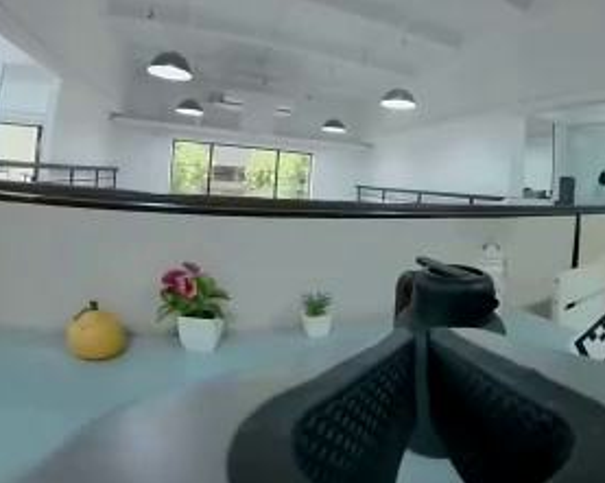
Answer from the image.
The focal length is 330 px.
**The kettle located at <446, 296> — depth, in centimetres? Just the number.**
32.9

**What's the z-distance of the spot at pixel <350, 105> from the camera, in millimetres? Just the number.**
5653

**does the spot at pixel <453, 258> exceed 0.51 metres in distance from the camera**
yep

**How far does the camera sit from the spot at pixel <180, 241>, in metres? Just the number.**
0.639

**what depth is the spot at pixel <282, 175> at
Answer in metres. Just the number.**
5.818

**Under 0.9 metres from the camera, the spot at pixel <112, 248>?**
yep

